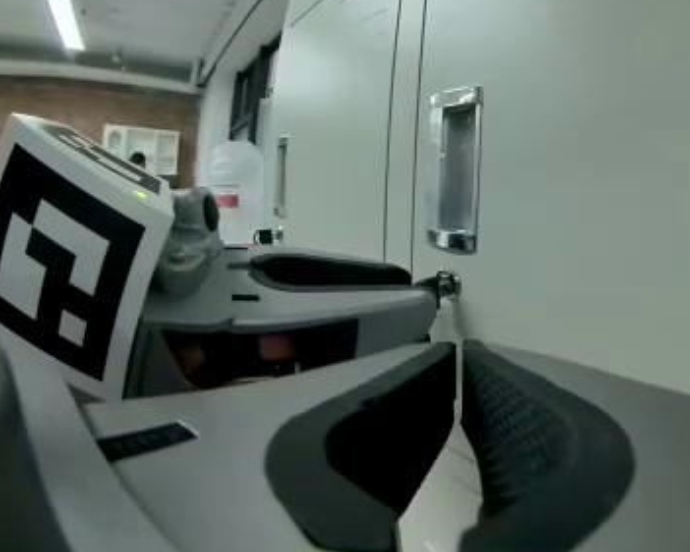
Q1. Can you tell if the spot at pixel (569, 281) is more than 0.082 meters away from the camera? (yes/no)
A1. Yes.

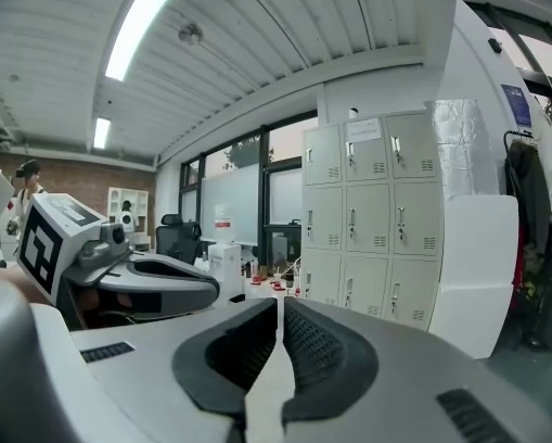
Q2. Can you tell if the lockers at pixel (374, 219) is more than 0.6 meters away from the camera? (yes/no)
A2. Yes.

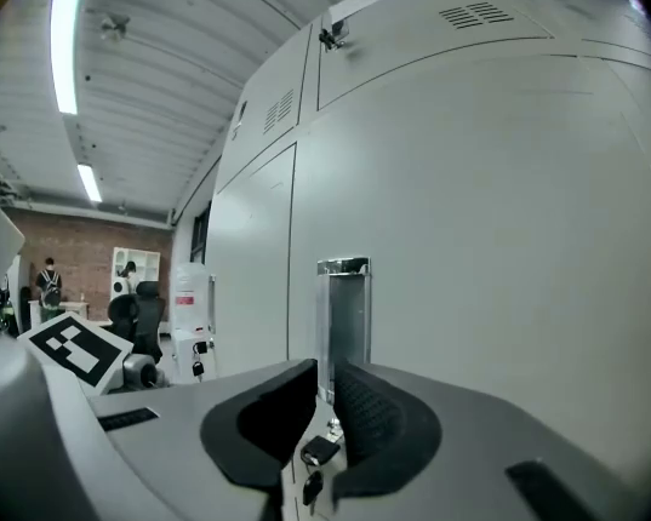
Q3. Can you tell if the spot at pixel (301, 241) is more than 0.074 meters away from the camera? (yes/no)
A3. Yes.

